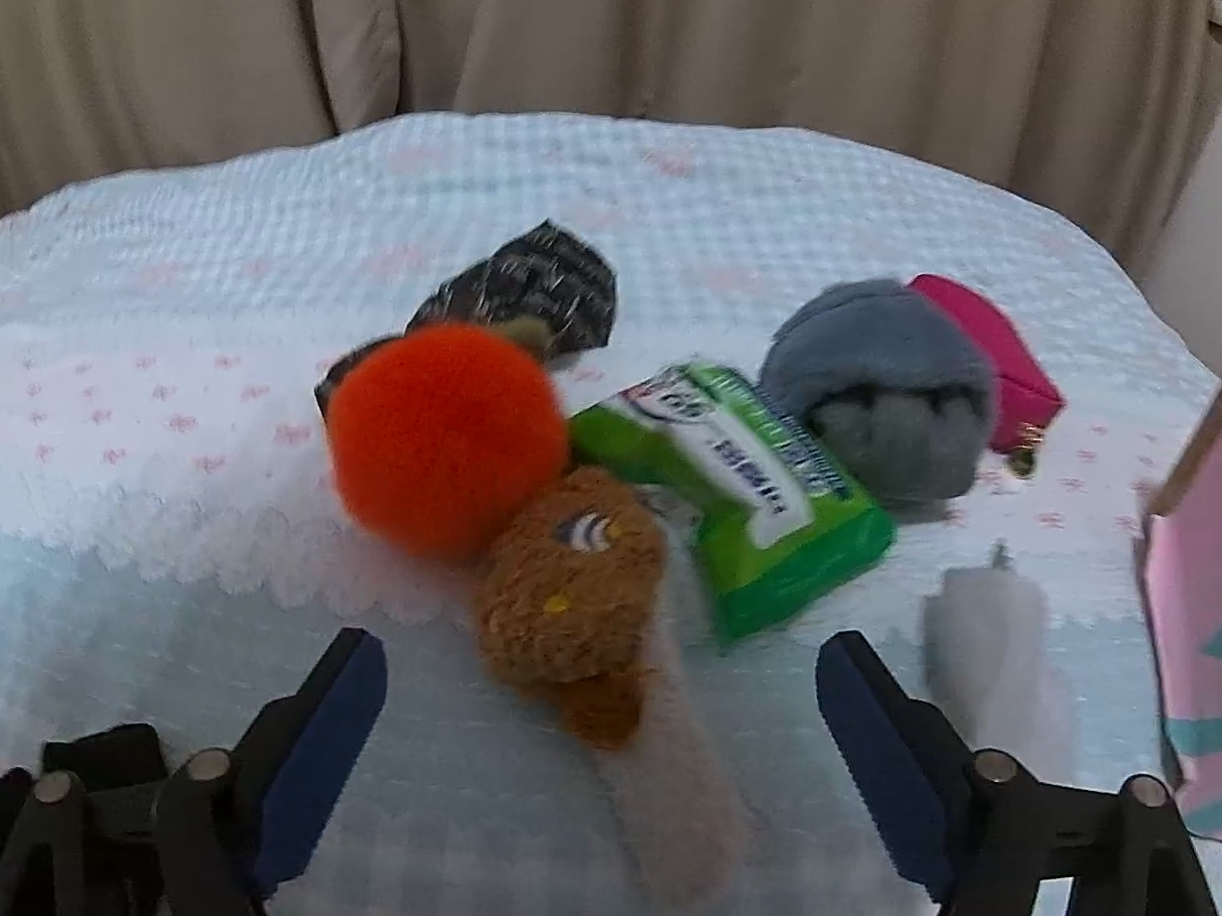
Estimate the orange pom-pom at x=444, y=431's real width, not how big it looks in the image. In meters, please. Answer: 0.065 m
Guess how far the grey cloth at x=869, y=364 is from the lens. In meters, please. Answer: 0.183 m
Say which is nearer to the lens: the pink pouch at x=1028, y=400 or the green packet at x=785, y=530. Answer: The green packet
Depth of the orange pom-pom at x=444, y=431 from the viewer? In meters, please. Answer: 0.150 m
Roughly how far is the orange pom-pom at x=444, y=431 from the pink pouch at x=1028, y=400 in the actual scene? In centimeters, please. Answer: 24.7 cm
